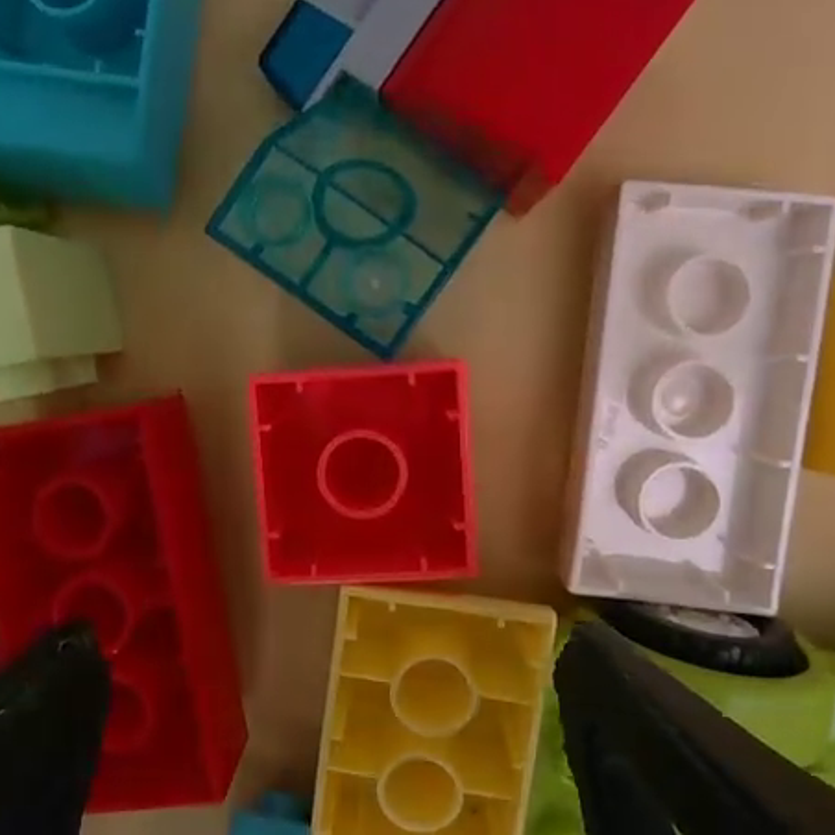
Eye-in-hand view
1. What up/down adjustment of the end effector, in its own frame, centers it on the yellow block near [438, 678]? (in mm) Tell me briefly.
Jog 17 millimetres down.
